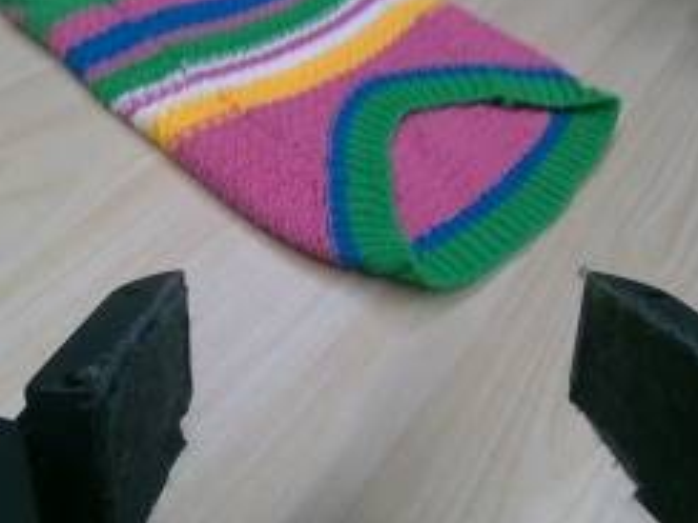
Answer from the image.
Prompt: Compute the depth of point (461, 404) in camera coordinates.
Response: 172 mm

Prompt: I'd like to know the distance between point (396, 152) and point (250, 18).
Response: 93 mm

Prompt: Measure how far point (502, 201) and point (379, 324) are from each other.
Response: 71 mm

Prompt: Quick one: depth of point (379, 324)?
Response: 184 mm

Prompt: What distance separates point (502, 201) from the camera?
Response: 221 mm

Prompt: Is point (241, 324) less than 130 mm from the camera? (yes/no)
Response: no

